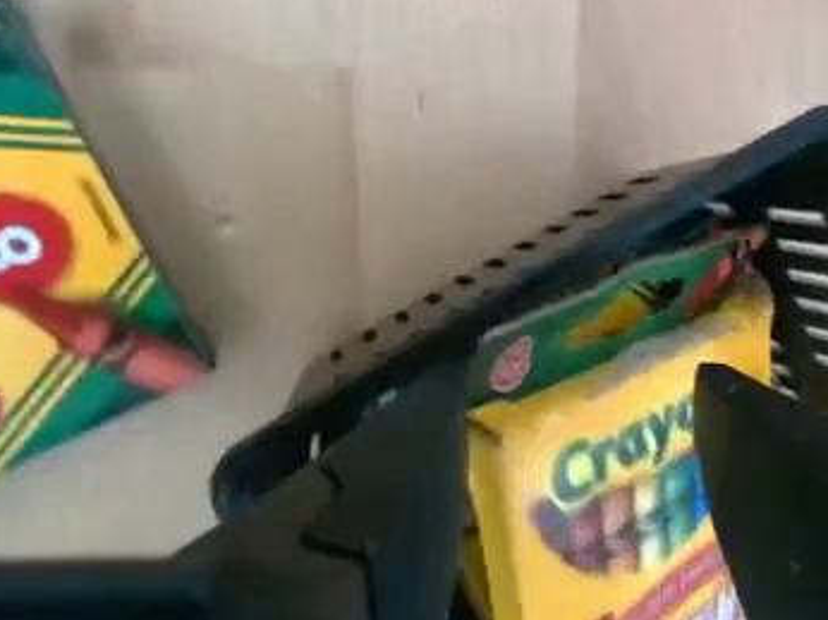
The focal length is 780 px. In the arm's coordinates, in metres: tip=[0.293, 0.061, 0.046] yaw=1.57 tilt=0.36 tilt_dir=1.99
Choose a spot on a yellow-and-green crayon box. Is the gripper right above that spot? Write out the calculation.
Yellow-and-green crayon box: pixel (642, 484)
Spot straight below the gripper: (551, 358)
Gap right in the image ≈ 0.017 m
Gap up in the image ≈ -0.024 m
Image right, in the arm's axes = (cos(yaw), sin(yaw)) = (cos(1.57), sin(1.57)) = (0.001, 1.000)
Image up, in the arm's axes = (-sin(yaw), cos(yaw)) = (-1.000, 0.001)
Move = gap right × image right + gap up × image up = 0.017 × (0.001, 1.000) + (-0.024) × (-1.000, 0.001) = (0.024, 0.017) m
Target = tip + move = (0.293, 0.061) + (0.024, 0.017) = (0.317, 0.078) m
Length of the move = √(0.024² + 0.017²) = 0.029 m
Lined up (within 0.02 m)? 0.029 ≥ 0.02, so no
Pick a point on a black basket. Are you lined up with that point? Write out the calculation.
Black basket: pixel (807, 197)
Spot straight below the gripper: (551, 358)
Gap right in the image ≈ 0.048 m
Gap up in the image ≈ 0.024 m
Image right, in the arm's axes = (cos(yaw), sin(yaw)) = (cos(1.57), sin(1.57)) = (0.001, 1.000)
Image up, in the arm's axes = (-sin(yaw), cos(yaw)) = (-1.000, 0.001)
Move = gap right × image right + gap up × image up = 0.048 × (0.001, 1.000) + 0.024 × (-1.000, 0.001) = (-0.024, 0.048) m
Target = tip + move = (0.293, 0.061) + (-0.024, 0.048) = (0.269, 0.109) m
Length of the move = √((-0.024)² + 0.048²) = 0.054 m
Lined up (within 0.02 m)? 0.054 ≥ 0.02, so no
